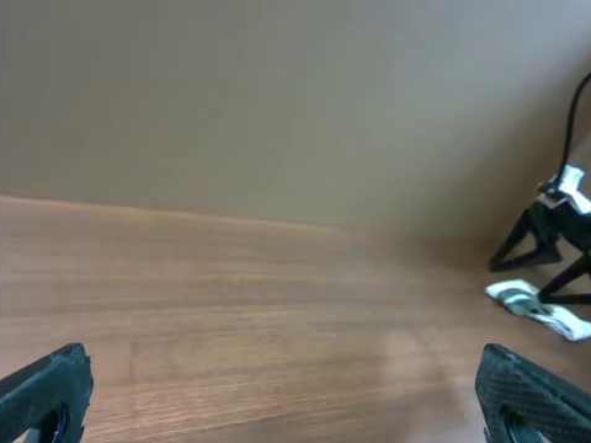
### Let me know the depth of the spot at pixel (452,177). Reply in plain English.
That's 0.818 m.

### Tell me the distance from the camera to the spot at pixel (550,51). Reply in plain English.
0.729 m from the camera.

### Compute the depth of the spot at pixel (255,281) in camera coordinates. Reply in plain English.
It's 0.540 m away.

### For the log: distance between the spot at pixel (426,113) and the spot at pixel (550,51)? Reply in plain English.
Around 0.264 m, point to point.

